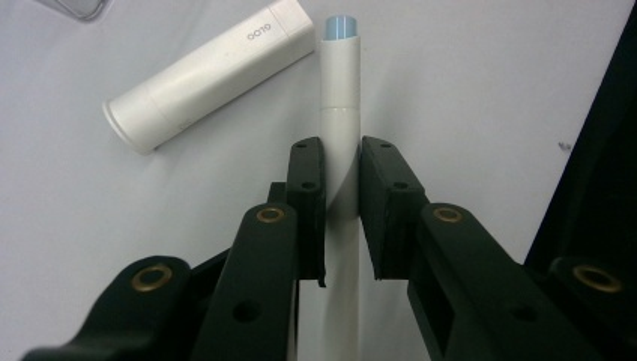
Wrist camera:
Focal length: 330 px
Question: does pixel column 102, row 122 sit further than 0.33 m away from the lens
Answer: Nope.

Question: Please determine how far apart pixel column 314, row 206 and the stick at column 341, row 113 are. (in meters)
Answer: Best guess: 0.034 m.

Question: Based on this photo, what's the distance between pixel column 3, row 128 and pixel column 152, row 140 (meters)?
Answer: Roughly 0.086 m in a straight line.

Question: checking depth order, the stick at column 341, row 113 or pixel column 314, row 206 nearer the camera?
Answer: Going with pixel column 314, row 206.

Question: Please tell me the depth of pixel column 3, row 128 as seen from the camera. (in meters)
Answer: Estimated at 0.157 m.

